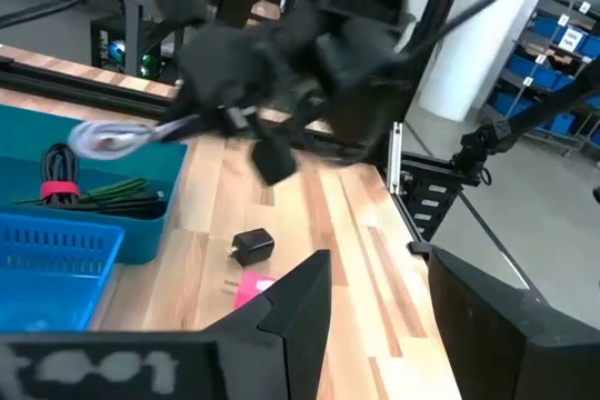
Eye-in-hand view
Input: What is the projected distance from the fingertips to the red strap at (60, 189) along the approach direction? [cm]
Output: 27
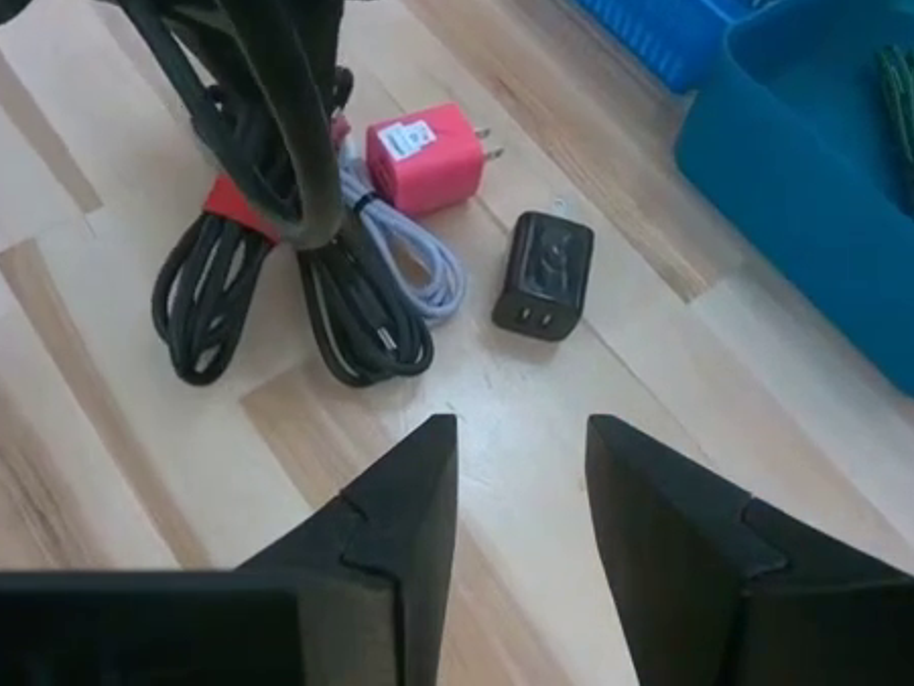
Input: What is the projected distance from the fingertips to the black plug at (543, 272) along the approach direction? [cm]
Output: 14
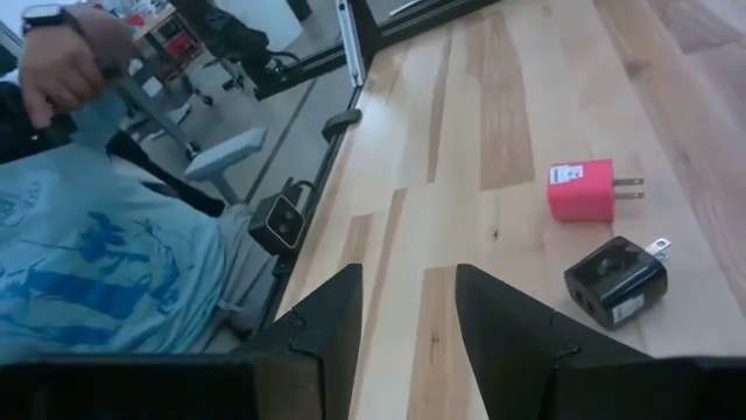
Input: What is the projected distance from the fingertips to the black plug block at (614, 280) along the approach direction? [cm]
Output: 8
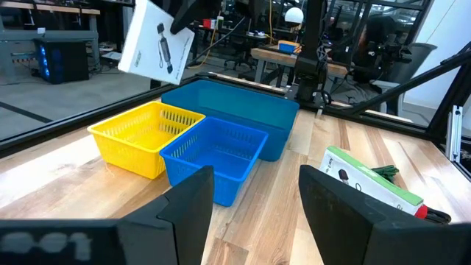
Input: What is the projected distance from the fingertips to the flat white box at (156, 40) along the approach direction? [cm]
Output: 22
